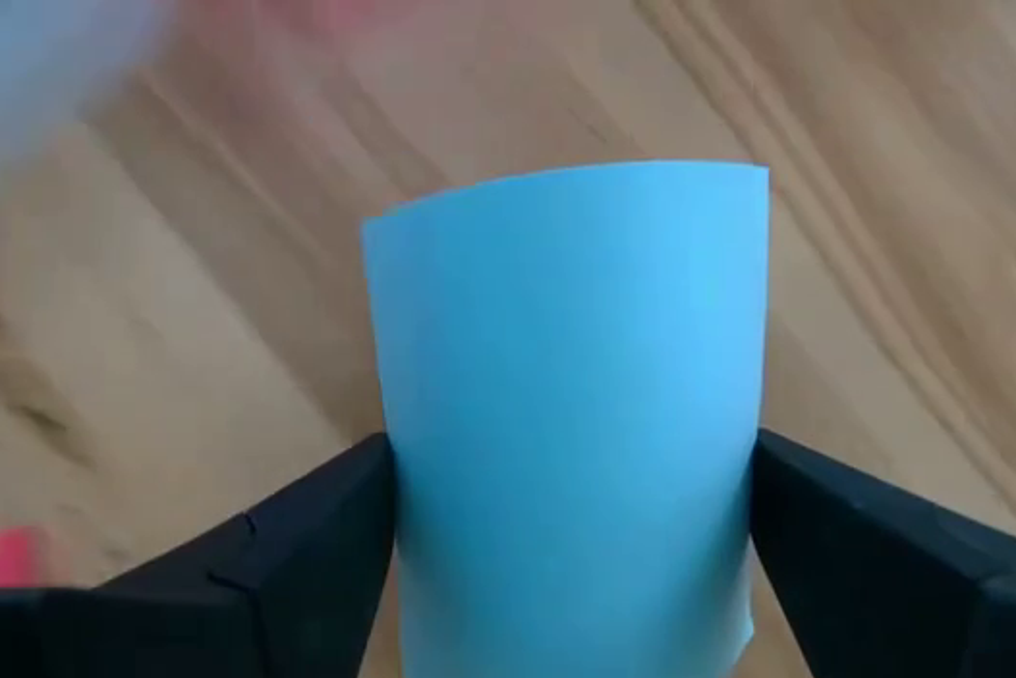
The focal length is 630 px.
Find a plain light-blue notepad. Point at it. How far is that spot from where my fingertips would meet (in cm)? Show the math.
Where the fingertips would meet: pixel (578, 458), depth ≈ 10.9 cm
Plain light-blue notepad: pixel (568, 282), depth ≈ 7.6 cm
Forward = object depth - fingertip depth = 7.6 - 10.9 = -3.3 cm
Right of the fingertips ≈ -0.4 cm
Down from the fingertips ≈ -2.7 cm
Total distance = √(forward² + right² + down²) = √((-3.3)² + (-0.4)² + (-2.7)²) = 4.3 cm
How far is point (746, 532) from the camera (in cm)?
9.6
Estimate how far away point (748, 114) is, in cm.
13.1
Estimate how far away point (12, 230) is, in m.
0.139
